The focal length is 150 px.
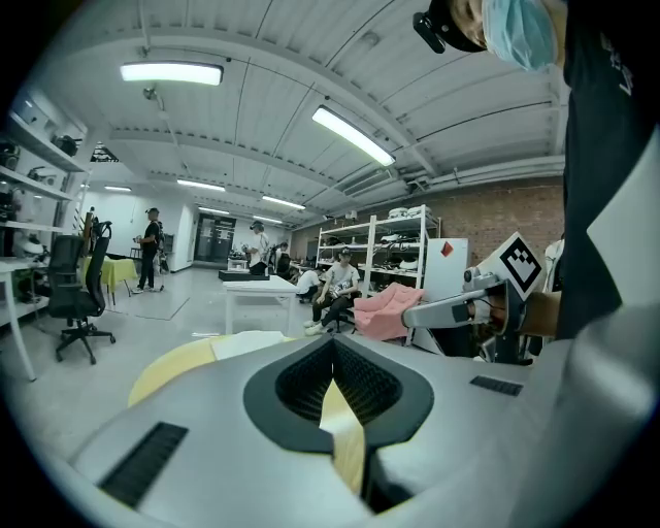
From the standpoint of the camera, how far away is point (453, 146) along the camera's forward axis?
1803mm

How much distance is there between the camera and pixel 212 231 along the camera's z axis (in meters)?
4.877

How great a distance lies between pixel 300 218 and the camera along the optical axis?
5.911 meters

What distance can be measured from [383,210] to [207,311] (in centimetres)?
426.9

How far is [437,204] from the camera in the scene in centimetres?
264.2

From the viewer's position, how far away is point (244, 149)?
2.438 m

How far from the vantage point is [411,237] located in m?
2.469

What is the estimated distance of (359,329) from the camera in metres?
1.954

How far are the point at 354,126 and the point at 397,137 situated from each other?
0.687 meters

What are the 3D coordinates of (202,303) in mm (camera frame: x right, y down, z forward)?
(-2448, 829, 2405)

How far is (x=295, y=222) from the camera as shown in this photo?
5.968 meters

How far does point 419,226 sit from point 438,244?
74.8 centimetres

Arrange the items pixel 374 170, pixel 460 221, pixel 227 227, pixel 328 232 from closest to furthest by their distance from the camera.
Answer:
1. pixel 460 221
2. pixel 374 170
3. pixel 328 232
4. pixel 227 227

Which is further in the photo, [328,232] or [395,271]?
[328,232]

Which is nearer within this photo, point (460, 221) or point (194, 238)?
point (460, 221)

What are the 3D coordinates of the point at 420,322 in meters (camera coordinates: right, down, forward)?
(0.104, 0.074, 0.163)

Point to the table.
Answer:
(169, 366)

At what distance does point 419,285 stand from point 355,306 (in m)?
0.994
